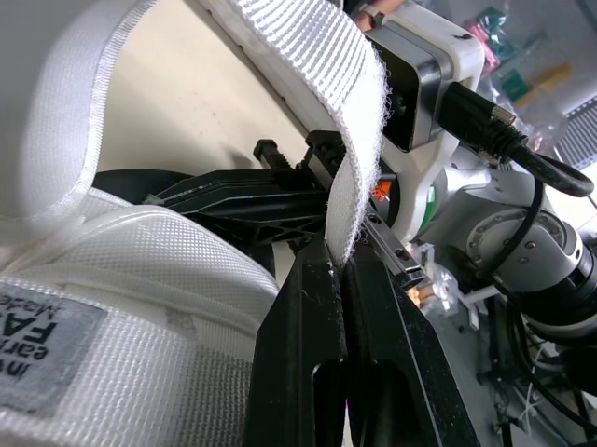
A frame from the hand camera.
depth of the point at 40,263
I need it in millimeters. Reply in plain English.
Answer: The point at 40,263 sits 85 mm from the camera.
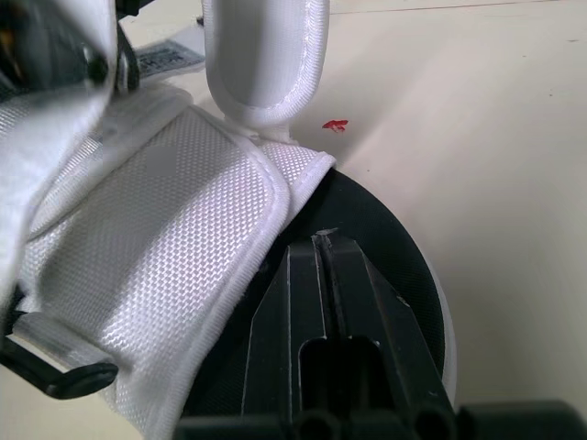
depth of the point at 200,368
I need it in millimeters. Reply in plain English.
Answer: The point at 200,368 sits 82 mm from the camera.
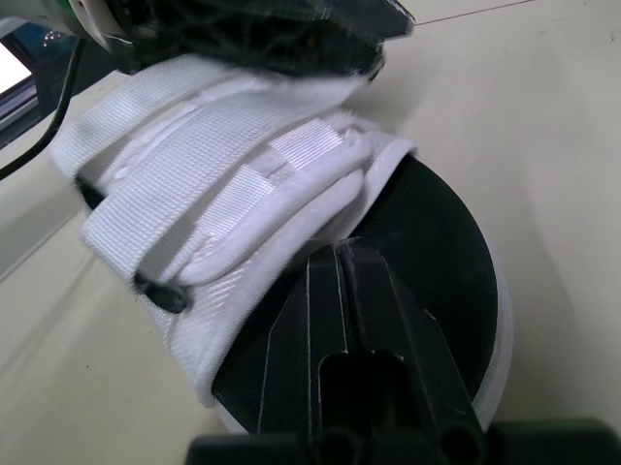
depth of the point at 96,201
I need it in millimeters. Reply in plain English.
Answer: The point at 96,201 sits 101 mm from the camera.
